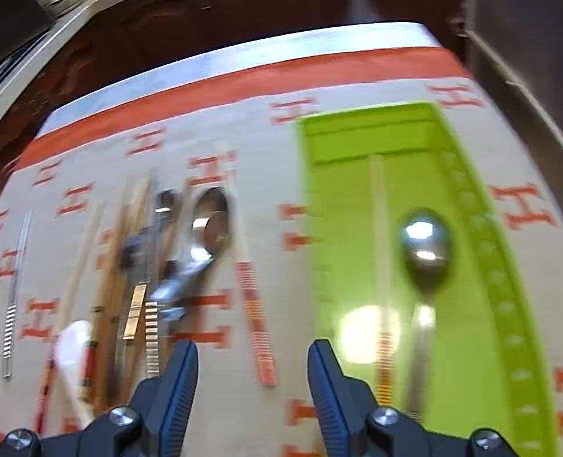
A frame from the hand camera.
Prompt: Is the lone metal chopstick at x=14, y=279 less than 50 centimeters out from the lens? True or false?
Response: true

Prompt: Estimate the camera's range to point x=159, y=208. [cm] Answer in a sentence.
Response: Point x=159, y=208 is at a depth of 30.4 centimeters.

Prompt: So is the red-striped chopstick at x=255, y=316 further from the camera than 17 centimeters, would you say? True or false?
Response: true

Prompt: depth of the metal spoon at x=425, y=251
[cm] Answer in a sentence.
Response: From the lens, the metal spoon at x=425, y=251 is about 21.7 centimeters away.

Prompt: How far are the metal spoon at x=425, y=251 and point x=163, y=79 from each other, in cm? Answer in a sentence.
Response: The distance of the metal spoon at x=425, y=251 from point x=163, y=79 is about 45.5 centimeters.

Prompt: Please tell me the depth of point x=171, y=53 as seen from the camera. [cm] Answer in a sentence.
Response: Seen from the camera, point x=171, y=53 lies at a depth of 96.0 centimeters.

